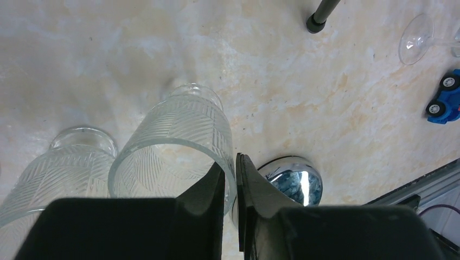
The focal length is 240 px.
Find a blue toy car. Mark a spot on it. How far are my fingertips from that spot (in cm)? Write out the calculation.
Where the fingertips would meet: pixel (233, 160), depth ~ 14.9 cm
Blue toy car: pixel (443, 108), depth ~ 40.2 cm
Forward = object depth - fingertip depth = 40.2 - 14.9 = 25.3 cm
Right of the fingertips ~ 36.4 cm
Down from the fingertips ~ -5.7 cm
Distance = sqrt(forward**2 + right**2 + down**2) = sqrt(25.3**2 + 36.4**2 + (-5.7)**2) = 44.7 cm
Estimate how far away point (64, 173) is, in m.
0.154
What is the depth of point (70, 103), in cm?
19.7
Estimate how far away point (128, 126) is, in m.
0.224
